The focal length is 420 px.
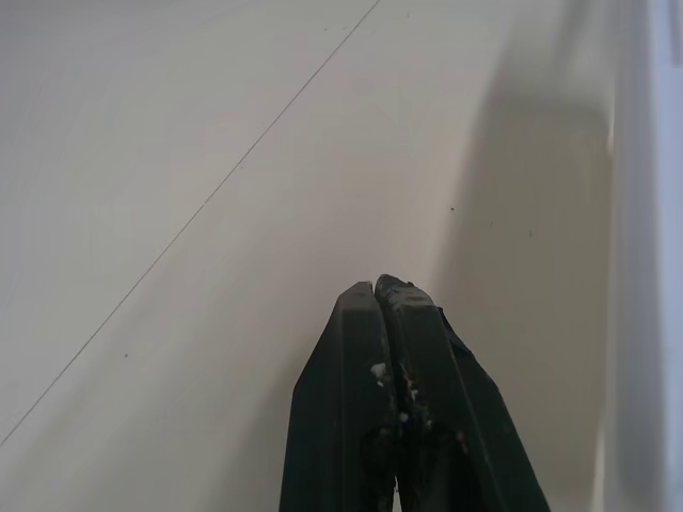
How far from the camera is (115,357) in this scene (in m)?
0.16

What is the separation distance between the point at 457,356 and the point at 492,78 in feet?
0.66

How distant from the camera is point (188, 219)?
0.19m

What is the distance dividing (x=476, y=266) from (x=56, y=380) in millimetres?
166

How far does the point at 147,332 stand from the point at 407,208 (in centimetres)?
11.7

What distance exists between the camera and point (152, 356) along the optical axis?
156mm

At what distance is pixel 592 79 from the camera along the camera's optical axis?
217 millimetres

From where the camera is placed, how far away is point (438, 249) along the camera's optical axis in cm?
17.3

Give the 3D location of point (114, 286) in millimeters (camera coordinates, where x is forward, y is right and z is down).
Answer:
(171, -93, 11)

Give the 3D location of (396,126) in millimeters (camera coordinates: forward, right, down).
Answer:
(208, 28, -66)

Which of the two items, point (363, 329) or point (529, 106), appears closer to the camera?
point (363, 329)

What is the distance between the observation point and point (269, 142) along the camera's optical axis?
8.13 inches

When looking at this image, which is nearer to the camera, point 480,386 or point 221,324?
point 480,386

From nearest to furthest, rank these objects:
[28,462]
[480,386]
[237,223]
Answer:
[480,386]
[28,462]
[237,223]

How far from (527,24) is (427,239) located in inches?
6.56

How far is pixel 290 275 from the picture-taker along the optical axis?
6.69 inches

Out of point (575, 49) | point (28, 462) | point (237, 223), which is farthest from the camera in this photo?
point (575, 49)

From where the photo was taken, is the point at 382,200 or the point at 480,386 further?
the point at 382,200

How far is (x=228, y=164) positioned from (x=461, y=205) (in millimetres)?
110

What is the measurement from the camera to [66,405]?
14.8 centimetres

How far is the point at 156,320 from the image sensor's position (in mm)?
163

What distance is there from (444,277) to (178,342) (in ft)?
0.35

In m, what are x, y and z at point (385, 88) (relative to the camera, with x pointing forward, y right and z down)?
(0.223, 0.024, -0.091)
